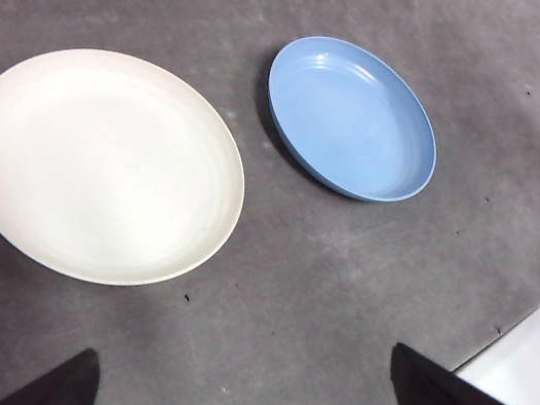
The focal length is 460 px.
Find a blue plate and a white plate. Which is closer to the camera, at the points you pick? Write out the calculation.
Blue plate: pixel (352, 115), depth ≈ 50.7 cm
White plate: pixel (103, 166), depth ≈ 36.5 cm
Depths: 36.5 < 50.7
Closer: white plate
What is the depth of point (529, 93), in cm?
69.8
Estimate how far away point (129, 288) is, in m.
0.338
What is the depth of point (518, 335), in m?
0.478
